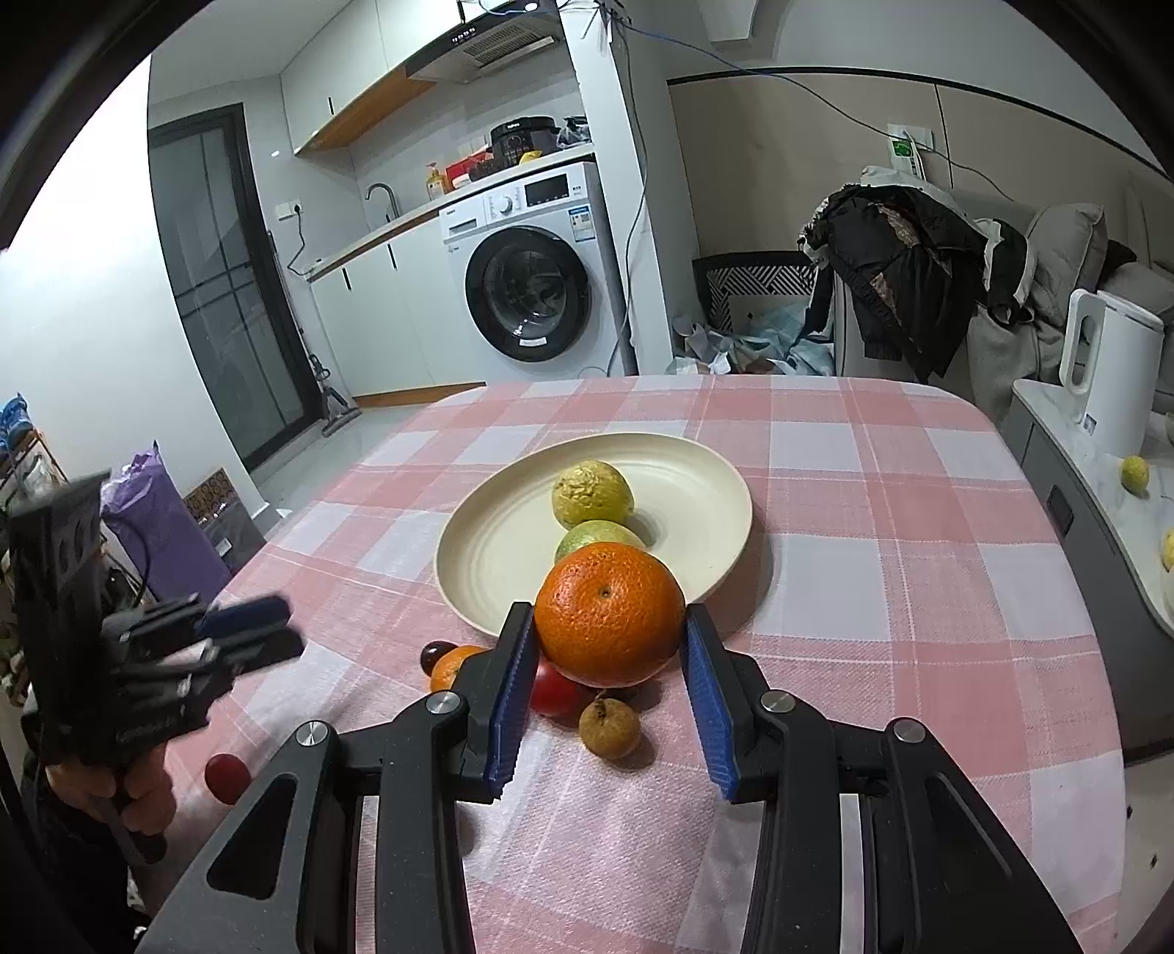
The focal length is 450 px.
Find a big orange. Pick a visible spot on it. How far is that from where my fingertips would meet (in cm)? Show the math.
Where the fingertips would meet: pixel (611, 633), depth ≈ 12.9 cm
Big orange: pixel (609, 607), depth ≈ 9.9 cm
Forward = object depth - fingertip depth = 9.9 - 12.9 = -3.0 cm
Right of the fingertips ≈ -0.1 cm
Down from the fingertips ≈ -1.4 cm
Total distance = sqrt(forward^2 + right^2 + down^2) = sqrt((-3.0)^2 + (-0.1)^2 + (-1.4)^2) = 3.3 cm
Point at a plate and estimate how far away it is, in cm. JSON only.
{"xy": [499, 541], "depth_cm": 30.2}
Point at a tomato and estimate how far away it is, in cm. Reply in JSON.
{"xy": [556, 697], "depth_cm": 17.9}
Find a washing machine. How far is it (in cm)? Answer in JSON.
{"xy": [527, 223], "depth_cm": 124.5}
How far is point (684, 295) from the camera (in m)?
1.48
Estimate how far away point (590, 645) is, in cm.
9.7
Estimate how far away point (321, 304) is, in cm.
211.9
